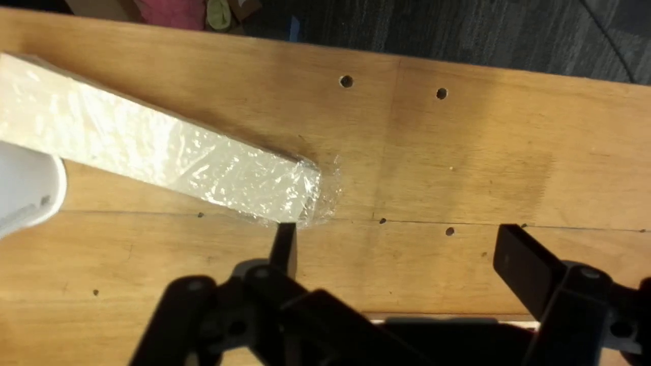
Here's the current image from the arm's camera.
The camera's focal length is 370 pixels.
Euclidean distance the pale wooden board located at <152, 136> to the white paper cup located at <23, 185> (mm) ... 93
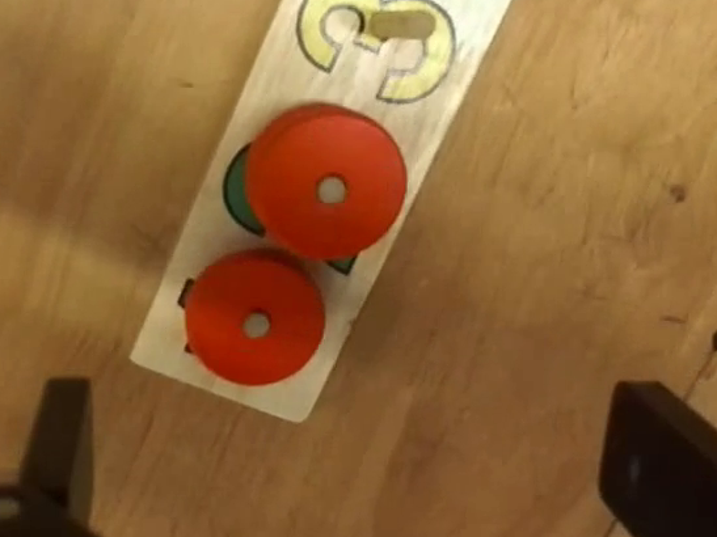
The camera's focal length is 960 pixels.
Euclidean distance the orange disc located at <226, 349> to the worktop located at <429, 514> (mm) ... 92
